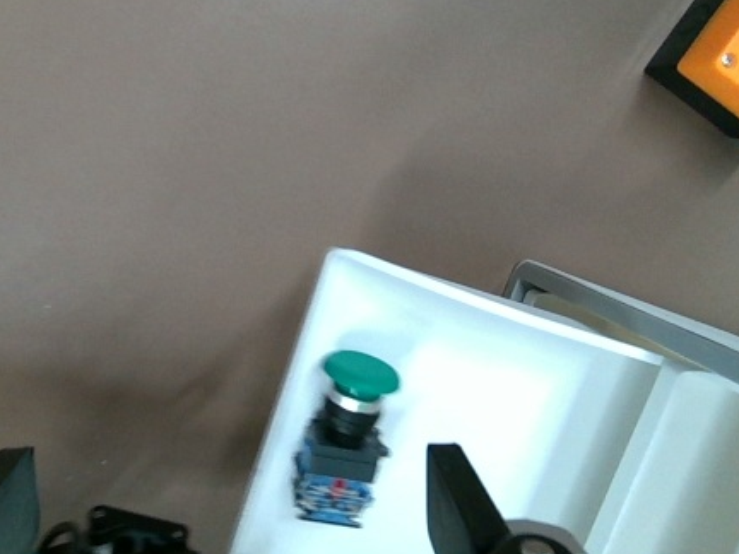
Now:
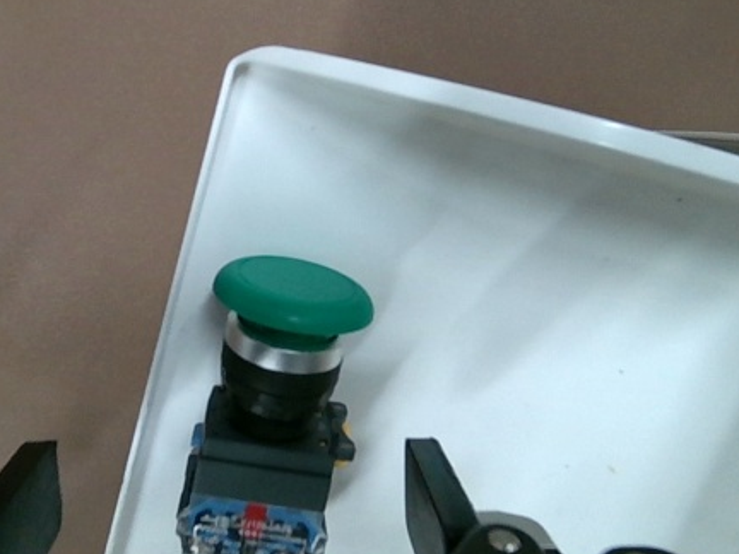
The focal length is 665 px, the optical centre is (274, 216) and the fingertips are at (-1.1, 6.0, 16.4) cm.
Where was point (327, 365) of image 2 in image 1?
[376, 408]
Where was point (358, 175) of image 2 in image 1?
[389, 306]
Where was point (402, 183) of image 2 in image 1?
[411, 312]
